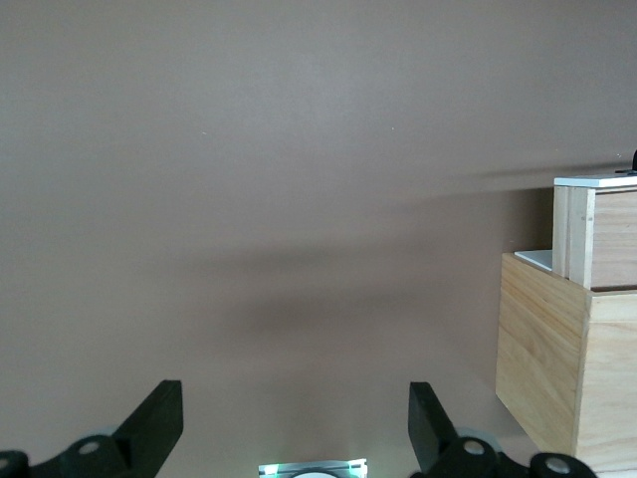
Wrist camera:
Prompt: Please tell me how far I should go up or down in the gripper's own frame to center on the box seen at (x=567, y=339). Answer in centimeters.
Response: For the arm to point straight at the box seen at (x=567, y=339), its up/down shift in the end effector's frame is 7.7 cm down.

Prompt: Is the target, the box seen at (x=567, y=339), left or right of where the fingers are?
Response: Measured against the claw, the box seen at (x=567, y=339) lies right.

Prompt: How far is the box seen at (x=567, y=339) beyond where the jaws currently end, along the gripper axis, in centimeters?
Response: The approach-axis offset between the TCP and the box seen at (x=567, y=339) is 28.5 cm.

